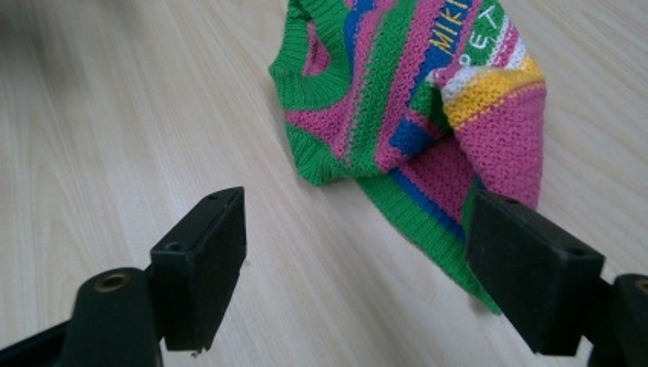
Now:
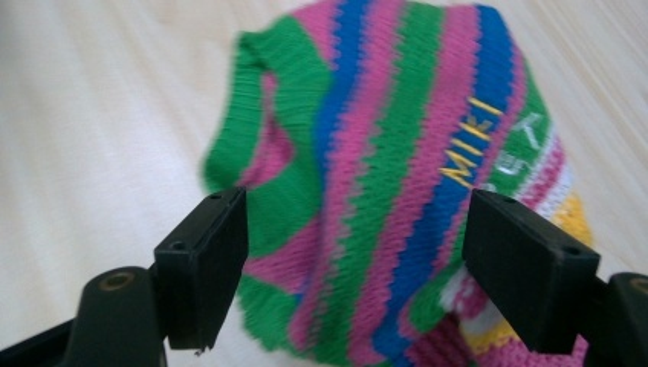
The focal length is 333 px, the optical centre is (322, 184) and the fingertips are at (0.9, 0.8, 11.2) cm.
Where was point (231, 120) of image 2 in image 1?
[286, 49]
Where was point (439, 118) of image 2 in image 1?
[422, 10]
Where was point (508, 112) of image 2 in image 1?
[472, 5]
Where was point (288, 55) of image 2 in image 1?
[323, 4]
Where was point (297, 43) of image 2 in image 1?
out of view
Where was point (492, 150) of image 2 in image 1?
[465, 31]
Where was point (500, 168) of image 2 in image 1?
[472, 44]
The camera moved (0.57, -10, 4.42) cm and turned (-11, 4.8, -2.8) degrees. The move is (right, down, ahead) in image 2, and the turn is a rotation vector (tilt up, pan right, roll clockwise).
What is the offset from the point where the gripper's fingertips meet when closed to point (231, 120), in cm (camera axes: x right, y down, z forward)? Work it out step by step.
Same point in image 1: (286, 49)
Lens distortion: small
Without the rotation = (286, 49) rotated by (11, -4.8, 2.8) degrees = (261, -38)
Parallax in y = -38 - 120 = -158 px
Pixels from centre = -38 - 184 = -222 px
Depth = (focal length * move down - pixels from centre * move ahead) / parallax = (333 * (-10) - (-222) * 4.42) / (-158) = (-3330 - (-981.24)) / (-158) = -2348.76 / (-158) = 14.9 cm
Right of the camera = (x - centre x) * depth / focal length = (231 - 322) * 14.9 / 333 = -4.1 cm
Down from the camera = (y - centre y) * depth / focal length = (120 - 184) * 14.9 / 333 = -2.9 cm
From the fingertips = (right, down, depth) - fingertips = (-4.1, -2.9, 14.9) - (0.9, 0.8, 11.2) = (-5.0, -3.7, 3.7) cm
Would the fingertips close on that exact spot? no
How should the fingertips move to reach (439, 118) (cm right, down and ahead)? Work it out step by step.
Same point in image 1: (422, 10)
Lens distortion: small
Without the rotation = (422, 10) rotated by (11, -4.8, 2.8) degrees = (414, -71)
Parallax in y = -71 - 118 = -189 px
Pixels from centre = -71 - 184 = -255 px
Depth = (focal length * move down - pixels from centre * move ahead) / parallax = (333 * (-10) - (-255) * 4.42) / (-189) = (-3330 - (-1127.1)) / (-189) = -2202.9 / (-189) = 11.7 cm
Right of the camera = (x - centre x) * depth / focal length = (439 - 322) * 11.7 / 333 = 4.1 cm
Down from the camera = (y - centre y) * depth / focal length = (118 - 184) * 11.7 / 333 = -2.3 cm
From the fingertips = (right, down, depth) - fingertips = (4.1, -2.3, 11.7) - (0.9, 0.8, 11.2) = (3.2, -3.1, 0.5) cm
Would the fingertips close on that exact spot? no
